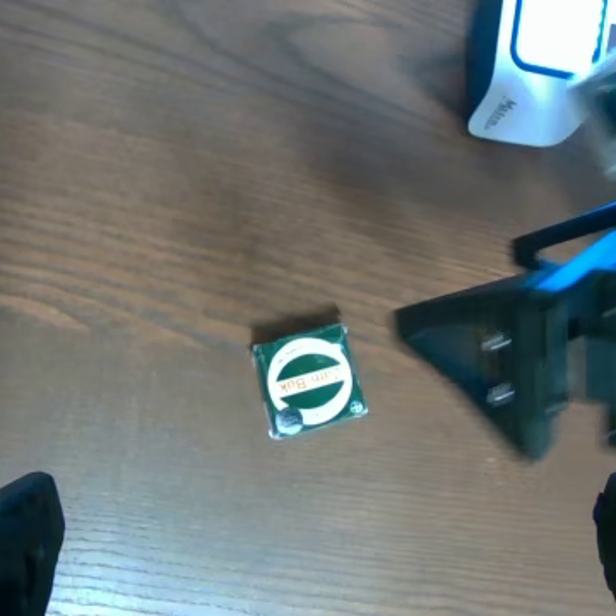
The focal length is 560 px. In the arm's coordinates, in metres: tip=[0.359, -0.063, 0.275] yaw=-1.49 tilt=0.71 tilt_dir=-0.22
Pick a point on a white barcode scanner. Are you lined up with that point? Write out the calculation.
White barcode scanner: at (538, 41)
Going straight down, the gripper lands at: (216, 451)
Offset right in the picture ≈ 0.210 m
Offset up in the picture ≈ 0.290 m
Picture right, in the arm's axes = (cos(yaw), sin(yaw)) = (cos(-1.49), sin(-1.49)) = (0.081, -0.997)
Picture up, in the arm's axes = (-sin(yaw), cos(yaw)) = (0.997, 0.081)
Move = offset right × picture right + offset up × picture up = 0.210 × (0.081, -0.997) + 0.290 × (0.997, 0.081) = (0.306, -0.186) m
Goal = tip + move = (0.359, -0.063) + (0.306, -0.186) = (0.665, -0.249) m
Distance to move = √(0.306² + (-0.186)²) = 0.358 m
Lined up (within 0.02 m)? 0.358 ≥ 0.02, so no
